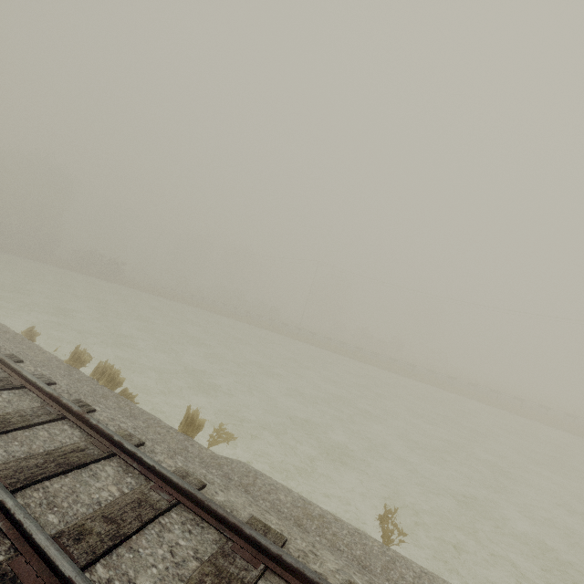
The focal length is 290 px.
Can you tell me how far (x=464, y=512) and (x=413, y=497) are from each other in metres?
1.48

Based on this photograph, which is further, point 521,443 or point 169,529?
point 521,443

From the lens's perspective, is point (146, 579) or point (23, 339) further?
point (23, 339)

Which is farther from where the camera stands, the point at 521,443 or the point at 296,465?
the point at 521,443

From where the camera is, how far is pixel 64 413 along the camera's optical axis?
5156 millimetres

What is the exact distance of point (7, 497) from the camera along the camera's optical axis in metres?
3.10

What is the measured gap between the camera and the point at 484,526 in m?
7.93

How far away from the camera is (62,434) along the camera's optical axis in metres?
4.72

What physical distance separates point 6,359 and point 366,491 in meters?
9.21

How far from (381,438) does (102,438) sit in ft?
35.5

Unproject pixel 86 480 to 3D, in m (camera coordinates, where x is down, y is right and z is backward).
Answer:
(2.54, -2.77, -3.93)

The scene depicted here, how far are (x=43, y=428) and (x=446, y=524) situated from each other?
9.32 metres

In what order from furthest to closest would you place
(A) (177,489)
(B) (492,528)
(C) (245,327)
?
(C) (245,327) → (B) (492,528) → (A) (177,489)

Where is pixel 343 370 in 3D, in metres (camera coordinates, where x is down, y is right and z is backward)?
(6.63, 4.33, -24.52)

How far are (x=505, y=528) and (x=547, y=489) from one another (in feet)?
17.9

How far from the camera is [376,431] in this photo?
42.3 feet

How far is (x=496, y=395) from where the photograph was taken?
103 feet

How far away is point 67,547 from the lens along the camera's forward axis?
9.66 feet

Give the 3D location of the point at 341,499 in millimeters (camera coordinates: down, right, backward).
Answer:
(5199, 1245, -7312)

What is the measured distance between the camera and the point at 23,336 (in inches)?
359

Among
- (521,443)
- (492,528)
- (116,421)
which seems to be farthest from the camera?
(521,443)
